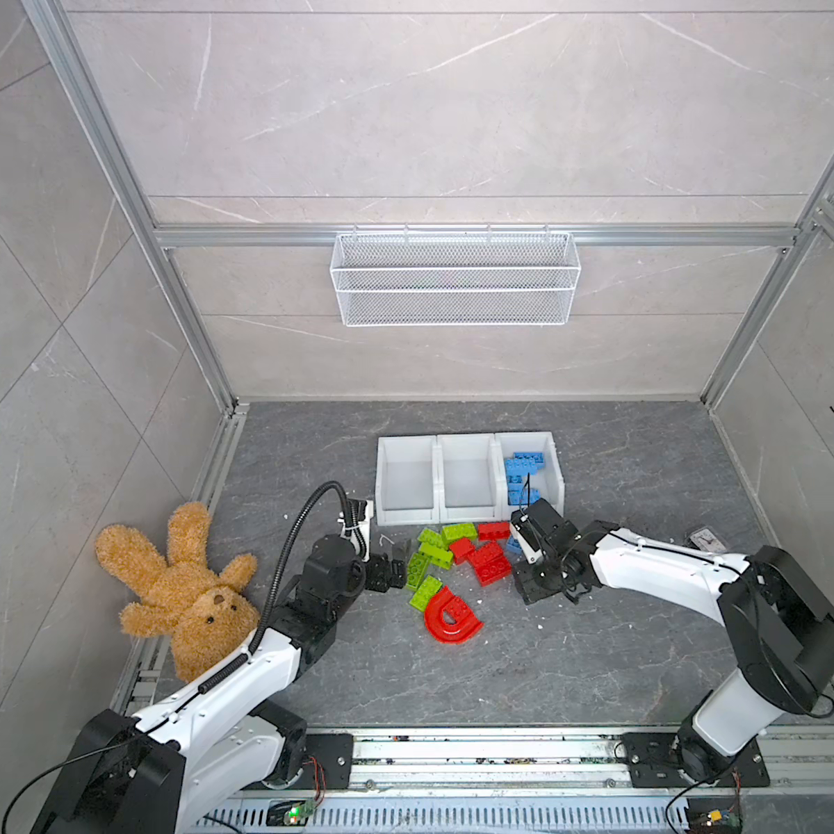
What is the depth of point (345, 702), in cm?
80.6
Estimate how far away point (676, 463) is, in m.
1.117
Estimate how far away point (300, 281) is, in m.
1.025
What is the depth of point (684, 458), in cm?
112.8
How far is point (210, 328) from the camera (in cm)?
111.5
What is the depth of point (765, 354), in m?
1.089
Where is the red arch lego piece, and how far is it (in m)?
(450, 618), 0.888 m
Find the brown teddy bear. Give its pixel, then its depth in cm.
(207, 614), 79.6 cm
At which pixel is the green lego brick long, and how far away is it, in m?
(441, 556), 0.943 m
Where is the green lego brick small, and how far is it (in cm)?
(420, 600), 90.3 cm
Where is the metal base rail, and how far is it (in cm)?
(556, 781), 74.5 cm
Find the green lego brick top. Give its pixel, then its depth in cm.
(450, 533), 96.8 cm
